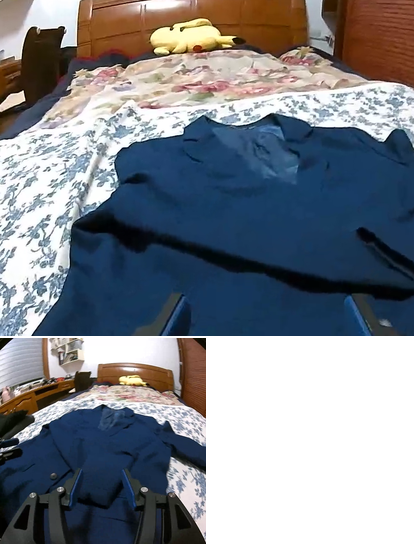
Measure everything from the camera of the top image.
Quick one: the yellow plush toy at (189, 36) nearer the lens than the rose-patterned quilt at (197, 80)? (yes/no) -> no
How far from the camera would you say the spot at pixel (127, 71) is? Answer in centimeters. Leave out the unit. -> 130.9
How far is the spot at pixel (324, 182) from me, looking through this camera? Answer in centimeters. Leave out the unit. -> 34.5
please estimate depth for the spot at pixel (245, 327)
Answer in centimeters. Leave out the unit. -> 16.7
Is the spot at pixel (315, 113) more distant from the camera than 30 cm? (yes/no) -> yes
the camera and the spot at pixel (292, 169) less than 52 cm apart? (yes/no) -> yes
